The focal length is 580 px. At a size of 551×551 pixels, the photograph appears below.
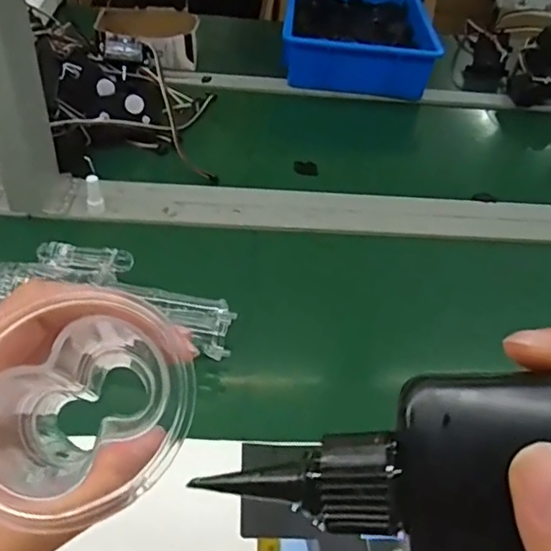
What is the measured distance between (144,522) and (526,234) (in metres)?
0.594

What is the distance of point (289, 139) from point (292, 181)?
80 millimetres

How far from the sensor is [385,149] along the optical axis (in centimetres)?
108.0

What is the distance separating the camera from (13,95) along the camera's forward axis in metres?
0.606

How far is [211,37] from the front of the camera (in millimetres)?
1502

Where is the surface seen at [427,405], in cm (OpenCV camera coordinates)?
(3.9, 3.3, 14.9)

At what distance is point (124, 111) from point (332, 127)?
396mm

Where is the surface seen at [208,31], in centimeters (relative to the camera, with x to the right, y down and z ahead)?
(-17.4, -64.0, 149.6)

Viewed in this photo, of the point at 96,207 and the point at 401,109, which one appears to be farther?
the point at 401,109

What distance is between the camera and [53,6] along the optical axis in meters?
1.167

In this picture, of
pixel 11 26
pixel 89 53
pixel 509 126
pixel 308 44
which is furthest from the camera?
pixel 509 126

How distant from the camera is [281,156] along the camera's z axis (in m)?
1.067

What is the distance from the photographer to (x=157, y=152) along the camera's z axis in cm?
84.9

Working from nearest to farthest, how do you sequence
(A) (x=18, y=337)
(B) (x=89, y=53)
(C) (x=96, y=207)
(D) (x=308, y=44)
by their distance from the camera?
(A) (x=18, y=337)
(C) (x=96, y=207)
(B) (x=89, y=53)
(D) (x=308, y=44)

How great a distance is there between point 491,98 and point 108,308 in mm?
1038

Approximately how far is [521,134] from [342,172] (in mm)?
369

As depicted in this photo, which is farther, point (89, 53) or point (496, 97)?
point (496, 97)

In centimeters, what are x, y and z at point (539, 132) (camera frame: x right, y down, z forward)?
(52.8, -28.6, 114.1)

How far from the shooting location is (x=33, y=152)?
26.54 inches

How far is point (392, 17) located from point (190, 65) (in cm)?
48.3

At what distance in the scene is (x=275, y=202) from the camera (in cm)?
78.9

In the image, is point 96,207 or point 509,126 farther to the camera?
point 509,126

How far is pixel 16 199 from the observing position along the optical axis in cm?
68.8
